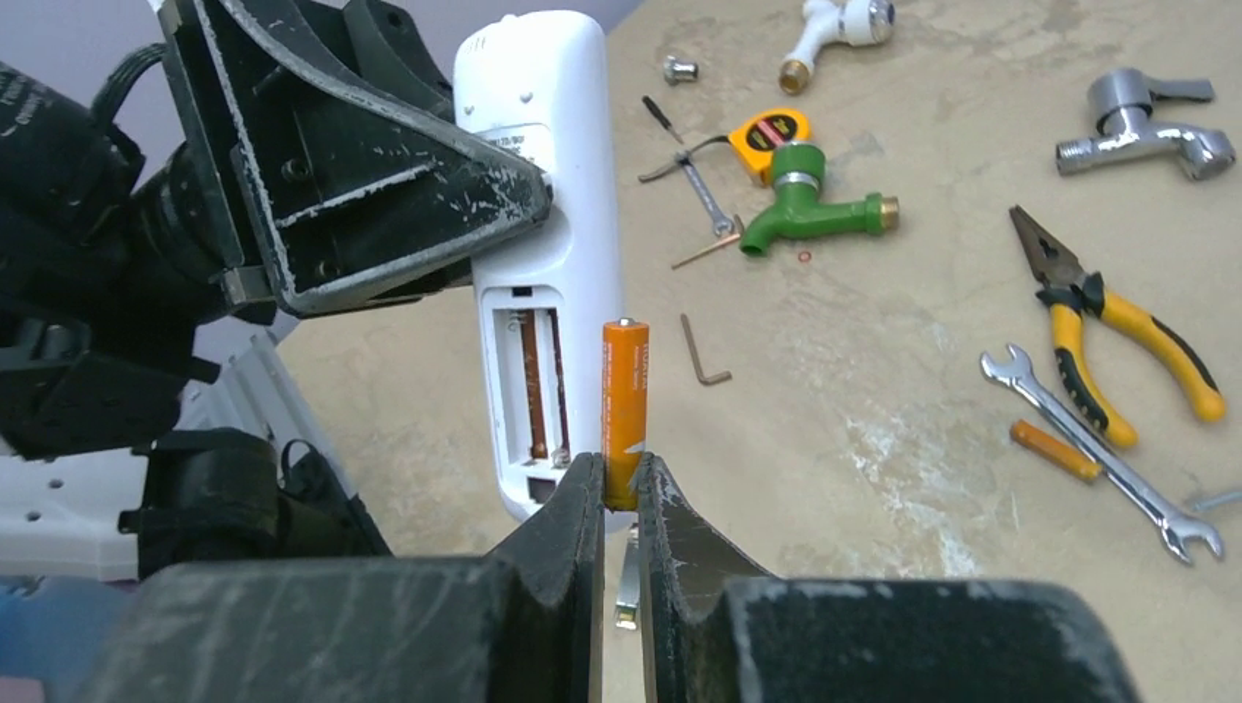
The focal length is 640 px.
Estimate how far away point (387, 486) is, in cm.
48.3
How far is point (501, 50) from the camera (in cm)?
15.5
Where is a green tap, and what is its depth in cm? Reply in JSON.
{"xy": [800, 218], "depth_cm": 43.7}
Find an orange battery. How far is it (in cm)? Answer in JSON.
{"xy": [627, 336], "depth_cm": 13.6}
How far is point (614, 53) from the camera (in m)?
0.66
